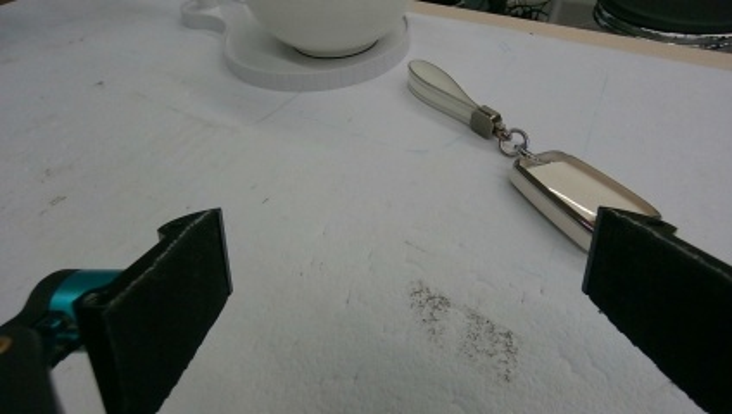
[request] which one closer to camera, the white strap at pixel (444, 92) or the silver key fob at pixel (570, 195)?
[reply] the silver key fob
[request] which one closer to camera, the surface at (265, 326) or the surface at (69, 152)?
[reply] the surface at (265, 326)
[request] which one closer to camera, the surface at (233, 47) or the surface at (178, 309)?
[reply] the surface at (178, 309)
